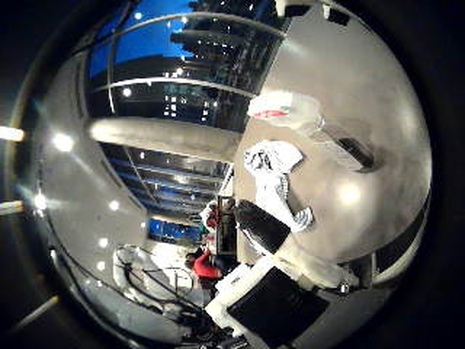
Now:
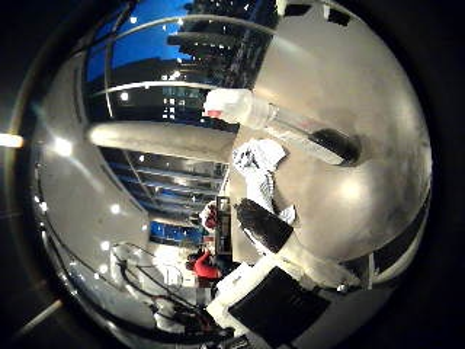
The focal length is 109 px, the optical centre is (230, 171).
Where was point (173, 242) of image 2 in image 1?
[172, 240]
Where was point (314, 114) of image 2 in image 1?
[331, 120]
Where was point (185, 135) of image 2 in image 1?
[187, 133]
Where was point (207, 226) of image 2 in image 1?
[208, 225]
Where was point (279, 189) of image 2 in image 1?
[294, 191]
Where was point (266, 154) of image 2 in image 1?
[281, 156]
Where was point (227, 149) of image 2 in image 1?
[233, 148]
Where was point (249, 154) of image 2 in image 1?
[262, 155]
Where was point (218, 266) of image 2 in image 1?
[218, 266]
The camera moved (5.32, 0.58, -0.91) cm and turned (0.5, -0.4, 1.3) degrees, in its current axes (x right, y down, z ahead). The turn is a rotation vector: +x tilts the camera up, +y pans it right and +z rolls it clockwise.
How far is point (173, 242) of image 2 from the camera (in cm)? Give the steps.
In image 1: (172, 240)
Lens distortion: too large to triangulate
Estimated depth ≈ 566.5 cm
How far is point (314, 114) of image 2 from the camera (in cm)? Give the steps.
In image 1: (331, 120)
Lens distortion: too large to triangulate
Estimated depth ≈ 21.2 cm
